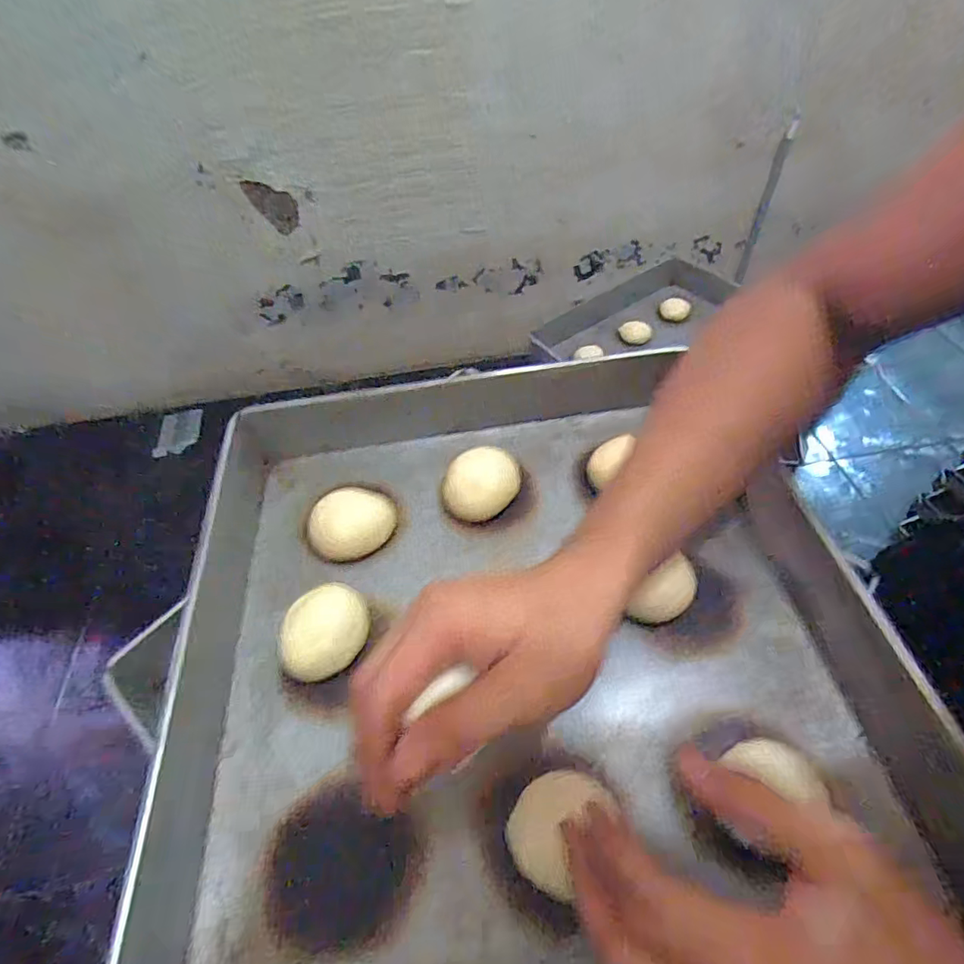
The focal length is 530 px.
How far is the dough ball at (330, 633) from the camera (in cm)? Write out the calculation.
Edge pixels: (325, 584), (324, 681)
Actual size ~ 6.8 cm
Size in the image = sqrt((325 - 324)**2 + (681 - 584)**2) = 97 px
Distance = focal length * actual size / size in the image = 530 * 6.8 / 97 = 37.2 cm
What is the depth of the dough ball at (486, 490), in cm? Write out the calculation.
Edge pixels: (441, 485), (522, 485)
Actual size ~ 6.8 cm
Size in the image = 522 - 441 = 81 px
Distance = focal length * actual size / size in the image = 530 * 6.8 / 81 = 44.5 cm
